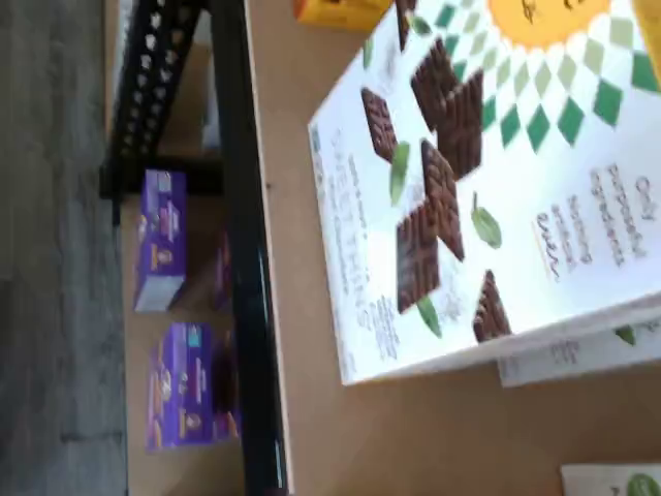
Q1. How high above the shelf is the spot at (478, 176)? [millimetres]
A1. 131mm.

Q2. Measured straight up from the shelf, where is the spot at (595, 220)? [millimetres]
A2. 168mm.

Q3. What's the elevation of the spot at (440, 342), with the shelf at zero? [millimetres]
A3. 91mm.

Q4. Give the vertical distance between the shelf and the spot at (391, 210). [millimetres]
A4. 76mm.

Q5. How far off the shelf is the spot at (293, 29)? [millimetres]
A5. 0mm.

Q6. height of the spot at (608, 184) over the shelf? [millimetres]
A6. 175mm.

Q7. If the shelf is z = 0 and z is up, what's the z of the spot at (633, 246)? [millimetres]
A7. 176mm.

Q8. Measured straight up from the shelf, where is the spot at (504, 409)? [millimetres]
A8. 0mm.

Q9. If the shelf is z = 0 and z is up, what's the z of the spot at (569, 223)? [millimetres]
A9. 161mm.

